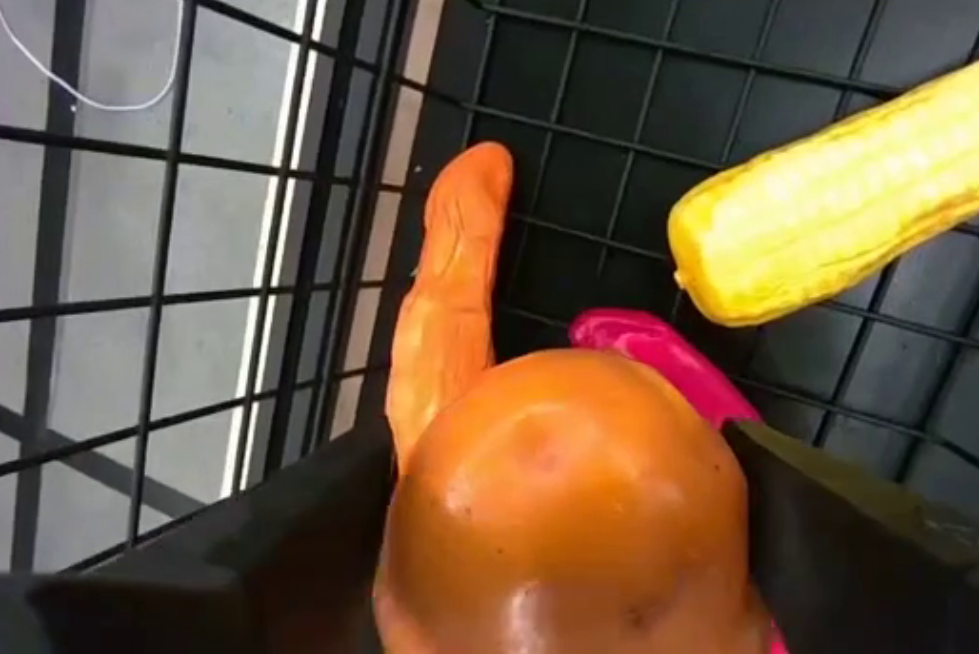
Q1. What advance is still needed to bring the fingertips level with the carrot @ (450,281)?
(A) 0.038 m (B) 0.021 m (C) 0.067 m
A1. (C) 0.067 m

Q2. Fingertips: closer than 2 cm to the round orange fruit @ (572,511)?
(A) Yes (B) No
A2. (B) No

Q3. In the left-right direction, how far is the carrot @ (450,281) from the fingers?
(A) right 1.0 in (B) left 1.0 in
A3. (B) left 1.0 in

